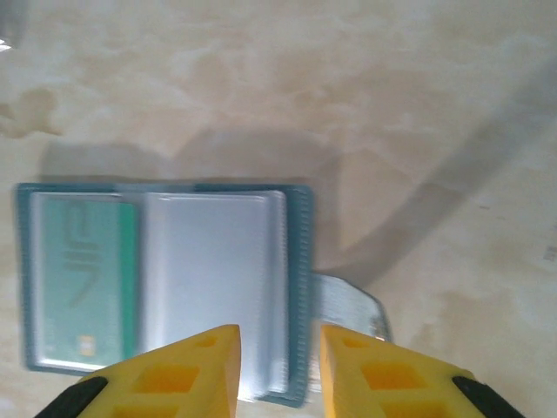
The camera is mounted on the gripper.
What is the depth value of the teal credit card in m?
0.174 meters

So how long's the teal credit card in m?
0.090 meters

